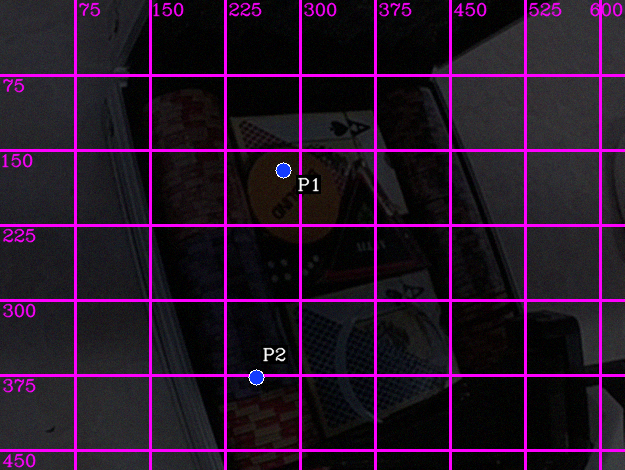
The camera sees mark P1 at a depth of 0.270 m.
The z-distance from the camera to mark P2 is 0.218 m.
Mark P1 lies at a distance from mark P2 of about 0.101 m.
